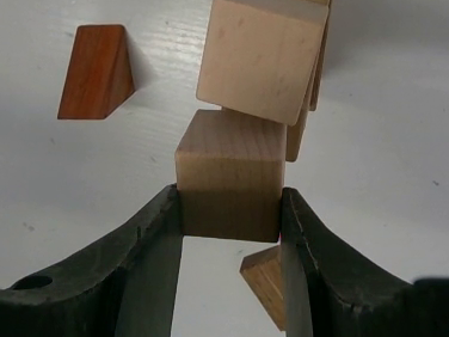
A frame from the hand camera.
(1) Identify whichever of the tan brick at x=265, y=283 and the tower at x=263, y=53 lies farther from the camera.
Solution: the tan brick
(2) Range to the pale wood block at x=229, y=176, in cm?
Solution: 12.9 cm
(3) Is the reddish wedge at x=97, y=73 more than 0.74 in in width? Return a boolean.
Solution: true
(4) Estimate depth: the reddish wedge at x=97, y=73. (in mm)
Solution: 263 mm
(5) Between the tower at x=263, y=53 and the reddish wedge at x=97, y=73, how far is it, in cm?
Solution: 16.6 cm
